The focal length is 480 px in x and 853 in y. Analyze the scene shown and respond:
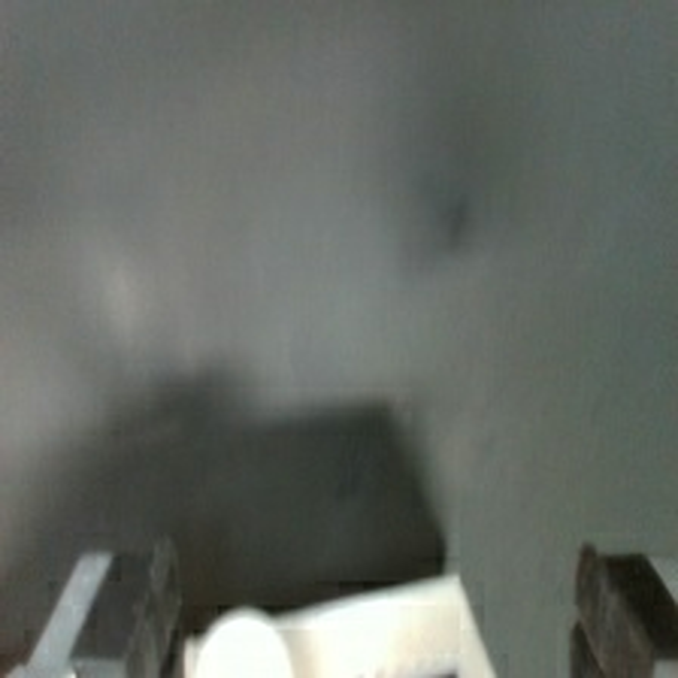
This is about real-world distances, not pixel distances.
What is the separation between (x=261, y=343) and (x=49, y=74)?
43 mm

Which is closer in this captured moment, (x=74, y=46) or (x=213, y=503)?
(x=74, y=46)

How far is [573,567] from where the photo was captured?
0.464 feet

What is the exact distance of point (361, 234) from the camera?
9.5 centimetres

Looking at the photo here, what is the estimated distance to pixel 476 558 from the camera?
0.425ft

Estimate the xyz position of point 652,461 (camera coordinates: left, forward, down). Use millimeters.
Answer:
(-88, 137, 21)

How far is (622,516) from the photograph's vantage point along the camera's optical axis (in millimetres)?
141

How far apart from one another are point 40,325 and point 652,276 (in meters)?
0.134

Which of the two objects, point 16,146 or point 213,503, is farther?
point 213,503

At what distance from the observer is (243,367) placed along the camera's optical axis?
0.316 ft

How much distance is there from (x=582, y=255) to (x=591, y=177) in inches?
0.42

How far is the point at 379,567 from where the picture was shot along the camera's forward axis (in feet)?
0.397

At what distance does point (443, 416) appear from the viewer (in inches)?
4.46

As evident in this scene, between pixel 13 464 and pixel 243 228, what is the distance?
50mm

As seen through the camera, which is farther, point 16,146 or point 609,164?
point 609,164

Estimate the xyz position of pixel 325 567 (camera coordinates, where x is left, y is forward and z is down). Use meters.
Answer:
(0.004, 0.116, 0.032)

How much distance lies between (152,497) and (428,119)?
7.0 cm

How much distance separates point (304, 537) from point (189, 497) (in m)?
0.027

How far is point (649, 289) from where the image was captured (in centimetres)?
11.9

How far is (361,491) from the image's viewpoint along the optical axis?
11.3 cm

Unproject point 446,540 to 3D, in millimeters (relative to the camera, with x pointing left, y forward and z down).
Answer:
(-27, 125, 30)
